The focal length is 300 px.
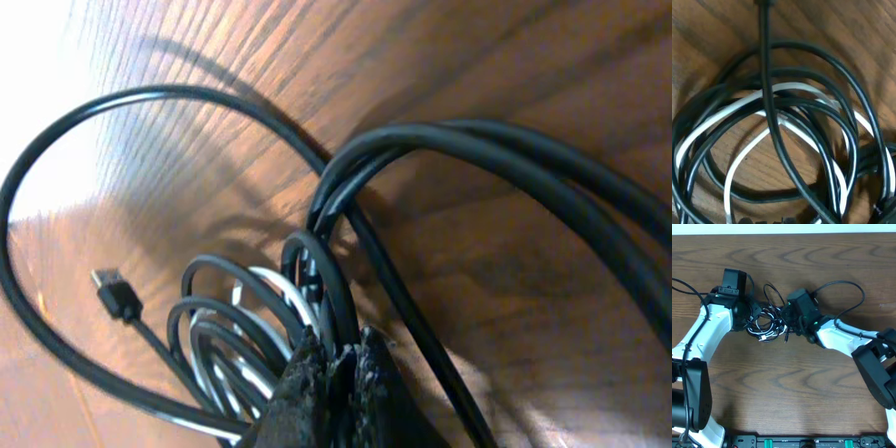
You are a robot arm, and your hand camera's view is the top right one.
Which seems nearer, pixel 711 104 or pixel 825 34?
pixel 711 104

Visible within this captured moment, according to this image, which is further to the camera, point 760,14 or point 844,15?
point 844,15

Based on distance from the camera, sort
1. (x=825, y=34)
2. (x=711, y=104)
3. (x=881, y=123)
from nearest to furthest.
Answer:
(x=711, y=104)
(x=825, y=34)
(x=881, y=123)

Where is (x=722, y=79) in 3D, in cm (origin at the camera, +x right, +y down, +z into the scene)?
(-3.0, -1.6, 14.2)

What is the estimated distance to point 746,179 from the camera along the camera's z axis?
158 millimetres

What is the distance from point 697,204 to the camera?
0.15 meters

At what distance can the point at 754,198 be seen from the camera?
0.529 ft

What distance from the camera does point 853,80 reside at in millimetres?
162

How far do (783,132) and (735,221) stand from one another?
0.187 ft

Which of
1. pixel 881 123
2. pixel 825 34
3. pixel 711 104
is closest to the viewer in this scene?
pixel 711 104

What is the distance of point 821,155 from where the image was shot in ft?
0.53

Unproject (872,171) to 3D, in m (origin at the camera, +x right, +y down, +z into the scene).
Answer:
(0.056, 0.038, 0.187)

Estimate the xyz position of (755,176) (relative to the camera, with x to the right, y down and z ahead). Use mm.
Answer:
(-16, 35, 160)

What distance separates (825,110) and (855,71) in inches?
1.36

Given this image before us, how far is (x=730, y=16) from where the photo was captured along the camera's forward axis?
5.47 inches

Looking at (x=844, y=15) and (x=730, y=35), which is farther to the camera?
(x=844, y=15)

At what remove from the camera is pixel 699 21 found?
13.4cm

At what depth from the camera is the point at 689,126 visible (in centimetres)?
13.5

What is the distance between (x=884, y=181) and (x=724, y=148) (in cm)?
9.4

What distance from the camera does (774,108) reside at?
0.13 meters

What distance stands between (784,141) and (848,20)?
7.4cm

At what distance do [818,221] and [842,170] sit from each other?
0.03 metres
